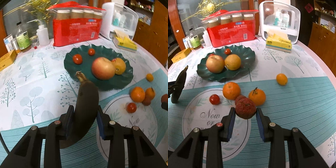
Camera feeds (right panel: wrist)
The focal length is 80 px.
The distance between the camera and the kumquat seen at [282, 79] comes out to 19.9 cm.
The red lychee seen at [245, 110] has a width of 2.9 cm.
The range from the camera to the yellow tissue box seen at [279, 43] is 31.3 cm.
